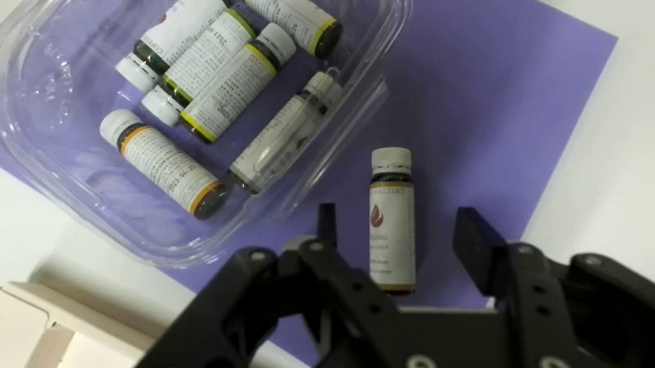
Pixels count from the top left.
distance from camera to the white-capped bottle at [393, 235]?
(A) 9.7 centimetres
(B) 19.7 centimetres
(B)

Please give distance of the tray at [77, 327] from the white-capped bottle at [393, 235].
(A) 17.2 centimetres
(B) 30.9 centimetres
(A)

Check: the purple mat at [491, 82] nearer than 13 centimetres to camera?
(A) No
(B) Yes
(A)

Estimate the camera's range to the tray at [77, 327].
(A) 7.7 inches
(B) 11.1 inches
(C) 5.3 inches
(A)

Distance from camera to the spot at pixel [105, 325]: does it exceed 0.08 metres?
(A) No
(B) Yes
(B)

